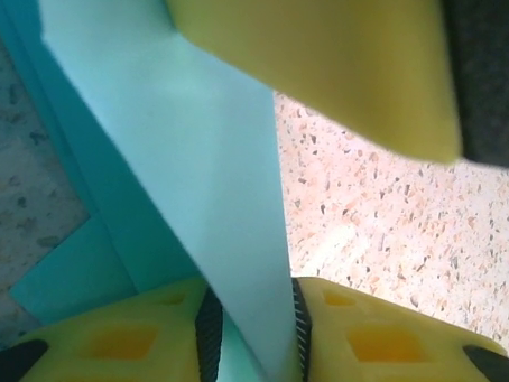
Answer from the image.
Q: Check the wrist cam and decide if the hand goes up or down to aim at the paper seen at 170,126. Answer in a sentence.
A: It's up.
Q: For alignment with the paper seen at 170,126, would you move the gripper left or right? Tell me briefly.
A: Left, judging by the image.
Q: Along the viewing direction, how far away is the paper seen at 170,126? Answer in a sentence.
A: It's 6.0 cm away.
